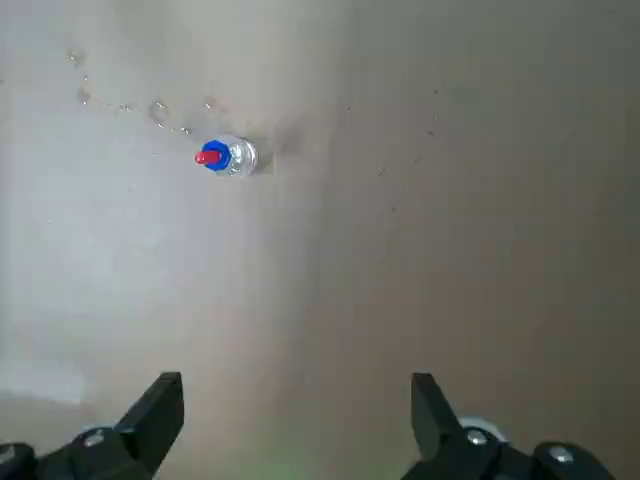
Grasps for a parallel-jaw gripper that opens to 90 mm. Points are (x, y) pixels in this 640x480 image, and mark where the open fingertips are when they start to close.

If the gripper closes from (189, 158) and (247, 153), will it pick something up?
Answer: Yes

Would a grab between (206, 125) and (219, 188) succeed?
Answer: Yes

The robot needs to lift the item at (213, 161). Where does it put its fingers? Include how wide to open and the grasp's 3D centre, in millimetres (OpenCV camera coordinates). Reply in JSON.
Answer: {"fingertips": [[201, 178], [237, 135]], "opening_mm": 70, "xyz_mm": [-125, -103, 472]}

